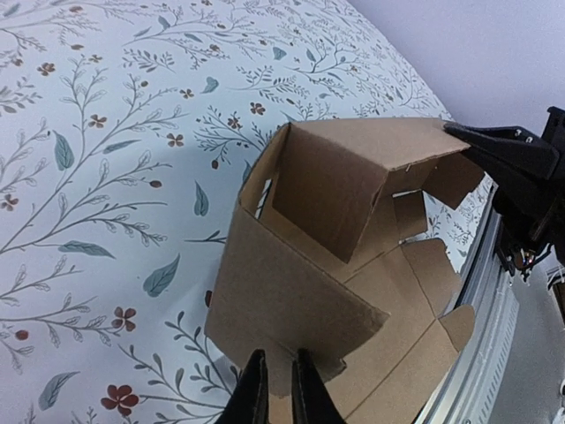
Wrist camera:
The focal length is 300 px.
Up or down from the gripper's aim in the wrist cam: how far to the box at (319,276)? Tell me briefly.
3.4 cm up in the wrist view.
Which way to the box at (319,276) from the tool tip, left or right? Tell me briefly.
It's right for the box at (319,276).
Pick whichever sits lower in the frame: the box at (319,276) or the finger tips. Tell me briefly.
In the frame, the finger tips appear lower than the box at (319,276).
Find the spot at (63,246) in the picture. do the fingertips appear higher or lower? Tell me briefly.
In the picture, the fingertips appear lower than the spot at (63,246).
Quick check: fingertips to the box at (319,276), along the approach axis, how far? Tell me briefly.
That'd be 0.6 cm.
